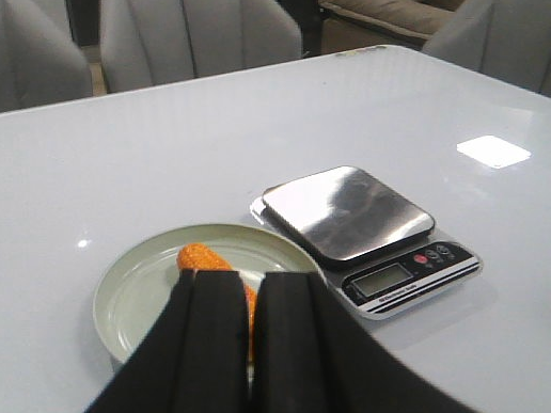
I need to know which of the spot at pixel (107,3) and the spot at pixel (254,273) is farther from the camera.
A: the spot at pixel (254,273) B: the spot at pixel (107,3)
B: the spot at pixel (107,3)
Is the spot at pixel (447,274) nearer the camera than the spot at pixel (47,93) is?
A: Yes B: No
A: Yes
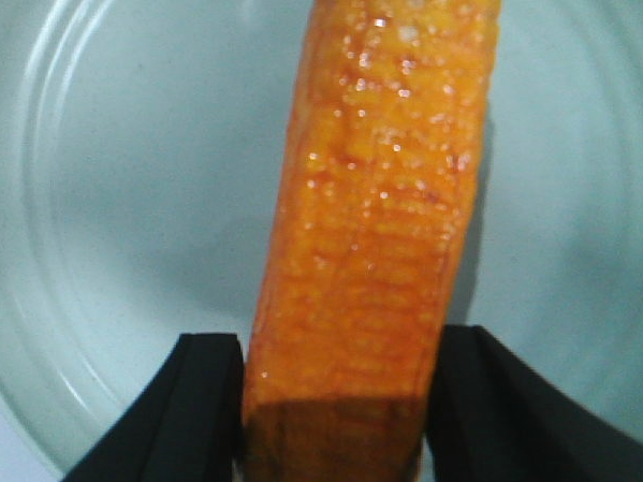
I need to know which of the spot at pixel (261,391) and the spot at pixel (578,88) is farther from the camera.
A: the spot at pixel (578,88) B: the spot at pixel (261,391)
A: the spot at pixel (578,88)
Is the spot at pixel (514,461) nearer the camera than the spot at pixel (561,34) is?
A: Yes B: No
A: Yes
